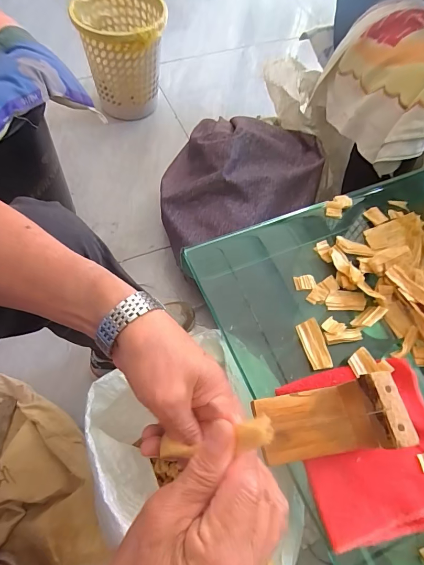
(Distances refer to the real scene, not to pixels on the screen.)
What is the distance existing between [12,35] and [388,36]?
0.711 metres

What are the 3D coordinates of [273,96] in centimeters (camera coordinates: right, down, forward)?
(16.0, -49.3, 94.8)

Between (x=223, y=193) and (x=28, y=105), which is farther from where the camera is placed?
(x=223, y=193)

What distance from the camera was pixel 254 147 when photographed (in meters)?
0.767

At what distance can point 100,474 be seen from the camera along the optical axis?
379mm

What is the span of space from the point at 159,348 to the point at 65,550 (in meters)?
0.572

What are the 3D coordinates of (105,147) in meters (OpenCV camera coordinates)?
(-0.344, -0.431, 1.094)

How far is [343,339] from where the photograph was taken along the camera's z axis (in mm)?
388

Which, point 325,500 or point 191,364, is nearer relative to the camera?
point 191,364

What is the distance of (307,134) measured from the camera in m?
0.880

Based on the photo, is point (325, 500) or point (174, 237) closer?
point (325, 500)

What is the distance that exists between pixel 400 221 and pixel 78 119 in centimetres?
99.6

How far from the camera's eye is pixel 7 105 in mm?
523

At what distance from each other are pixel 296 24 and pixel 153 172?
4.493 feet

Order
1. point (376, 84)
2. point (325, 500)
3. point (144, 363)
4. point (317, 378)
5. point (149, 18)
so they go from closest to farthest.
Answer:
point (144, 363)
point (325, 500)
point (317, 378)
point (376, 84)
point (149, 18)

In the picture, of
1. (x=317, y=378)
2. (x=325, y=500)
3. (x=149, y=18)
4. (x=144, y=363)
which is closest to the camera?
(x=144, y=363)

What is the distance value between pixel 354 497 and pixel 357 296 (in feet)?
0.701

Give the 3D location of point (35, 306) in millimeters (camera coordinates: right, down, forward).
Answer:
(-148, 21, 275)

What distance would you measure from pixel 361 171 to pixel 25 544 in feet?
3.332

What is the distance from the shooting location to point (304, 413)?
0.330m

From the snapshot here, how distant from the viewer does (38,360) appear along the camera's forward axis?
2.560 ft

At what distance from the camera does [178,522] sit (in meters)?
0.177

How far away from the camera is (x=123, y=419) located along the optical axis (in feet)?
1.706
